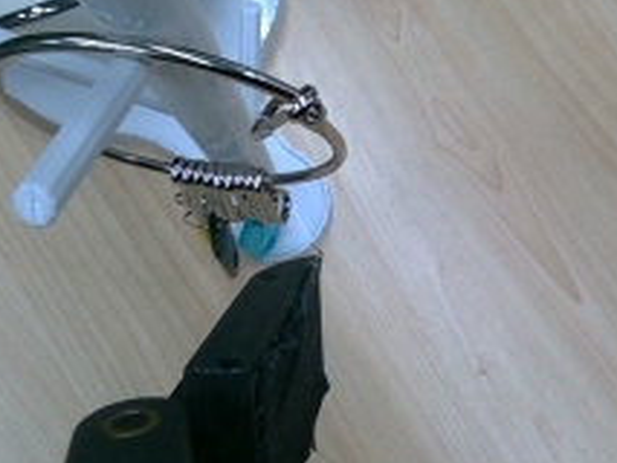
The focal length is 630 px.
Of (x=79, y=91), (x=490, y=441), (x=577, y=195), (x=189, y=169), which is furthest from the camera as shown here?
(x=79, y=91)

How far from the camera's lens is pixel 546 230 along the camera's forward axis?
315 mm

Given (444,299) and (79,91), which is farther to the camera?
(79,91)

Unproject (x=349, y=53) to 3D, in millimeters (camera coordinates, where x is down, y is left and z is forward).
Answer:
(-95, -23, 343)

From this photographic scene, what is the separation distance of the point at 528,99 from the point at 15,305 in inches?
10.95

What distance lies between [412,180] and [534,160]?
0.219 ft

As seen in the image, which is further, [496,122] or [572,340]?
[496,122]

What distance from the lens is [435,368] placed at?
0.306 meters

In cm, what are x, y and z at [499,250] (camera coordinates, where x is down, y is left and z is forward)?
(1.0, -9.9, 31.5)

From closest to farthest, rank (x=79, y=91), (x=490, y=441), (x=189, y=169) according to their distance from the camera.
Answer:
(x=189, y=169)
(x=490, y=441)
(x=79, y=91)

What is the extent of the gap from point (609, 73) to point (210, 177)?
0.784 ft

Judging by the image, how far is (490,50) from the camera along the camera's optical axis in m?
0.337

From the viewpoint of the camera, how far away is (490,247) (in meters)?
0.316

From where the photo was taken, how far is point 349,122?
1.100 ft

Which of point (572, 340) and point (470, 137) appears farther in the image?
point (470, 137)

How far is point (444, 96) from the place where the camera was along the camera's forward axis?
0.334 metres

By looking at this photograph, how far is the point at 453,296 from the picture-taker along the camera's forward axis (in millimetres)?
313

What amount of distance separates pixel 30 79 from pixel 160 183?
3.12 inches

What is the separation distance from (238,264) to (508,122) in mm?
159

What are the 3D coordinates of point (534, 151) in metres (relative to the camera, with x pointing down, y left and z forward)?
(-0.043, -0.121, 0.324)

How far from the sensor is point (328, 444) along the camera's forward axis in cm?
30.4

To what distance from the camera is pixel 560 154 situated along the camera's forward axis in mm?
323

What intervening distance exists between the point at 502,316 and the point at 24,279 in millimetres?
235
